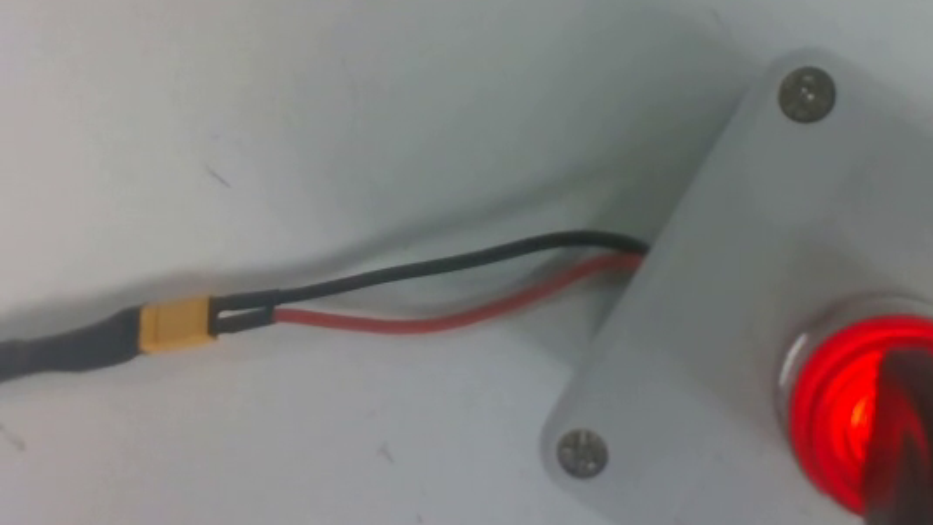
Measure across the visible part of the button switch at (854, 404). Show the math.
Physical span ≈ 2.4 cm
Endpoints: (808, 477), (911, 316)
Span in the image = √((911 − 808)² + (477 − 316)²) = 191 px
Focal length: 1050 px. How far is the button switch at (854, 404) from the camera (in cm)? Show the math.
Distance from the camera = focal length × physical span ÷ span in the image = 1050 × 2.4 ÷ 191 = 13.2 cm
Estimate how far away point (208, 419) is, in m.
0.235
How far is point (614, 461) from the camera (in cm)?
15.3
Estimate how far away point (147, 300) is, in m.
0.235
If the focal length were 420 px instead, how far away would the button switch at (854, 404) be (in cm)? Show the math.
Distance from the camera = focal length × physical span ÷ span in the image = 420 × 2.4 ÷ 191 = 5.3 cm
